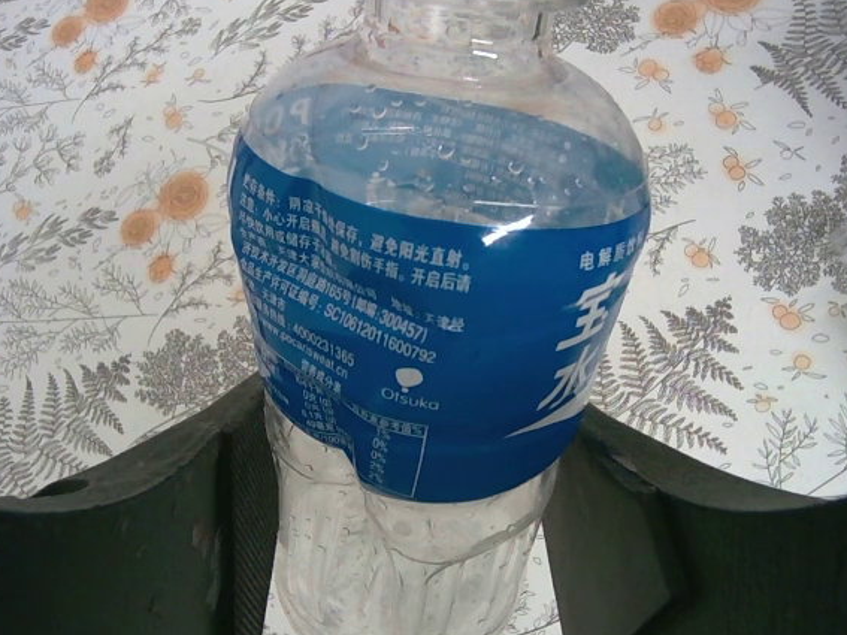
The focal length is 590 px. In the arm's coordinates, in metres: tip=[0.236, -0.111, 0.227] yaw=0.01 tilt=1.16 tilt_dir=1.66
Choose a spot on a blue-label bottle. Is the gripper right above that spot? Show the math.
Blue-label bottle: at (439, 320)
Going straight down, the gripper lands at: (408, 378)
Error right in the image ≈ 0.017 m
Error up in the image ≈ -0.004 m
Image right, in the arm's axes = (cos(yaw), sin(yaw)) = (cos(0.01), sin(0.01)) = (1.000, 0.010)
Image up, in the arm's axes = (-sin(yaw), cos(yaw)) = (-0.010, 1.000)
Move = error right · image right + error up · image up = 0.017 · (1.000, 0.010) + (-0.004) · (-0.010, 1.000) = (0.017, -0.004) m
Target = tip + move = (0.236, -0.111) + (0.017, -0.004) = (0.253, -0.115) m
Distance to move = √(0.017² + (-0.004)²) = 0.017 m
Lined up (within 0.02 m)? 0.017 < 0.02, so yes
